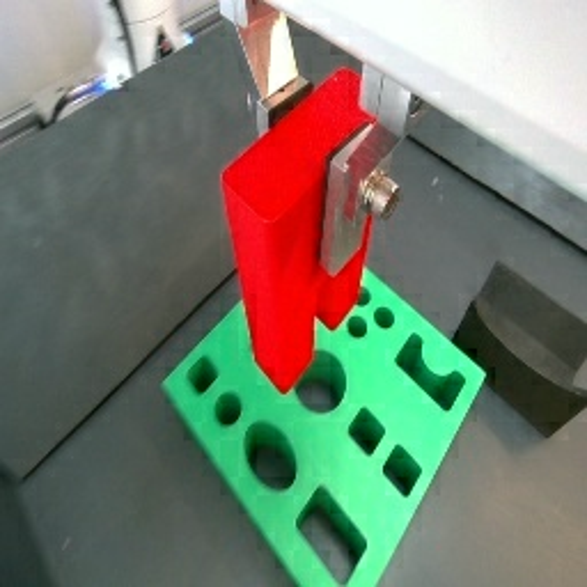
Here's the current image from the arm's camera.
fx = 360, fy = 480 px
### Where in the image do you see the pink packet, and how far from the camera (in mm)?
Can't see any pink packet.

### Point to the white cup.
No white cup in this image.

### Find the green block. Give the pixel, then the depth in mm.
(319, 436), 331 mm

